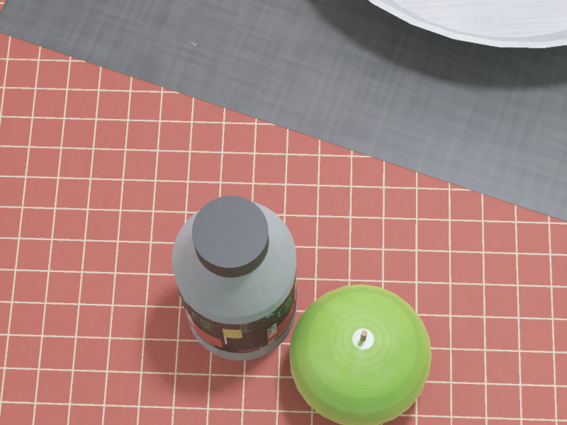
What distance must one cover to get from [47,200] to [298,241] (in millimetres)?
123

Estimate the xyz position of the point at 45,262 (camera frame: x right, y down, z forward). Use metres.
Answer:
(-0.114, 0.024, 0.617)

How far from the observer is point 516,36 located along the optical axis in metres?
0.651

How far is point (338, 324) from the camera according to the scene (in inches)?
21.57

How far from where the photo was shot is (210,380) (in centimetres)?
59.7

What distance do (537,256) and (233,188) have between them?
14.9cm

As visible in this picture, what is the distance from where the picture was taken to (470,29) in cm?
65.2

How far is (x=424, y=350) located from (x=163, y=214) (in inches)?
5.86

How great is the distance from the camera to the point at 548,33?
0.651 meters

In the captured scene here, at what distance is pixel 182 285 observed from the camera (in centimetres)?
53.2

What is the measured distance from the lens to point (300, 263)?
616 mm

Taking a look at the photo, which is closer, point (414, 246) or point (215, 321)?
point (215, 321)

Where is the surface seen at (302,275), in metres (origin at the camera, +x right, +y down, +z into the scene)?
(0.009, 0.030, 0.614)

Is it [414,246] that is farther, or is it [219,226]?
[414,246]

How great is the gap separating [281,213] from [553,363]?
14.6 cm

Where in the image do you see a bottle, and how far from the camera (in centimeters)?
[237, 278], 51.5 centimeters

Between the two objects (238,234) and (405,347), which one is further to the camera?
(405,347)

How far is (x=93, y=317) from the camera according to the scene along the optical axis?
0.608m
